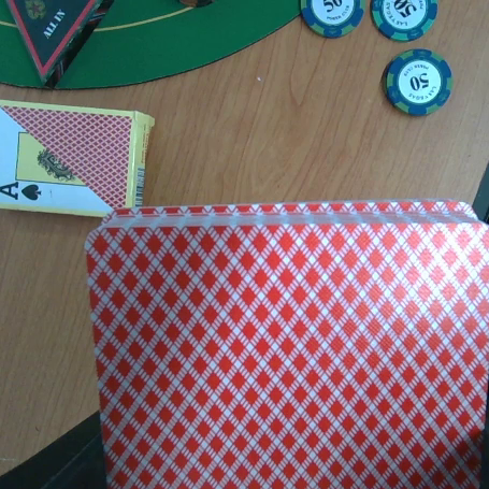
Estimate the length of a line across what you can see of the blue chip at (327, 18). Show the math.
Actual size ≈ 3.5 cm
Edge pixels: (304, 18), (361, 18)
Size in pixels = 361 - 304 = 57 px
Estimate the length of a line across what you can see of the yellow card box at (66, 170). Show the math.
Actual size ≈ 6.3 cm
Edge pixels: (63, 213), (73, 106)
Size in pixels = √((73 - 63)² + (213 - 106)²) = 107 px
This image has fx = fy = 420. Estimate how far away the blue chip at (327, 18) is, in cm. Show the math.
Depth = focal length × actual size / size in pixels = 420 × 3.5 / 57 = 25.8 cm
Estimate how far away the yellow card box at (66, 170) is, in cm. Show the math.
Depth = focal length × actual size / size in pixels = 420 × 6.3 / 107 = 24.7 cm
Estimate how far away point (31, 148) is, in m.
0.248
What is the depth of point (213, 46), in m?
0.261
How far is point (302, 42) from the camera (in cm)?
26.1
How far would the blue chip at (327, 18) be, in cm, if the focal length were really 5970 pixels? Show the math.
Depth = focal length × actual size / size in pixels = 5970 × 3.5 / 57 = 366.6 cm
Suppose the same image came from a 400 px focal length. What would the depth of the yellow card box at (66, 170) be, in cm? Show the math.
Depth = focal length × actual size / size in pixels = 400 × 6.3 / 107 = 23.6 cm
